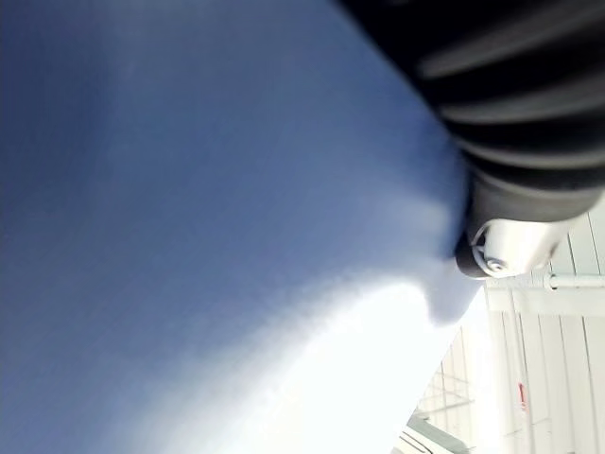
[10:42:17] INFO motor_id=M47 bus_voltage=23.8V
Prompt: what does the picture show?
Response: A blurry blue surface with a bright white glare fills most of the view, with a black ribbed part at the upper right and a white panelled background behind it.

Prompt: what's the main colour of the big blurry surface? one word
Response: Blue

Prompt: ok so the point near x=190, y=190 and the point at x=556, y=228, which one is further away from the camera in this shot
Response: point at x=556, y=228

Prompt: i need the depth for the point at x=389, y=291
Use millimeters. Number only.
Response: 98

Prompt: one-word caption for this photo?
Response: Close-up

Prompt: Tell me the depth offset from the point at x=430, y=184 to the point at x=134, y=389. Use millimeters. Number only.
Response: -28

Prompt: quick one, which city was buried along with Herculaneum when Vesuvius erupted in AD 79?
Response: Pompeii

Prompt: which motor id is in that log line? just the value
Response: M47

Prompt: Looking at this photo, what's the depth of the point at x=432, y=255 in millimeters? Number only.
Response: 101

